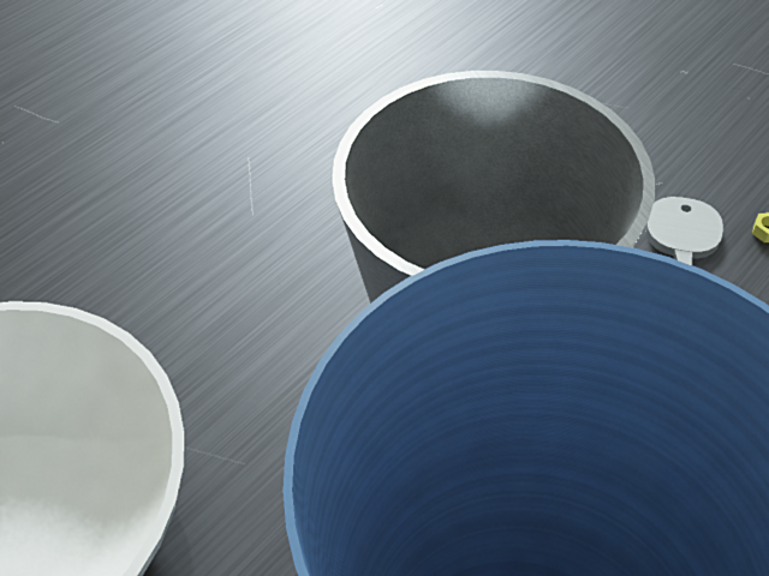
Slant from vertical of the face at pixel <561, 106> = 10°
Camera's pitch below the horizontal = 51°
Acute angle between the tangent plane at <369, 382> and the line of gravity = 4°
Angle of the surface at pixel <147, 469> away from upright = 46°
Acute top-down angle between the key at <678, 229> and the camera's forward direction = 16°
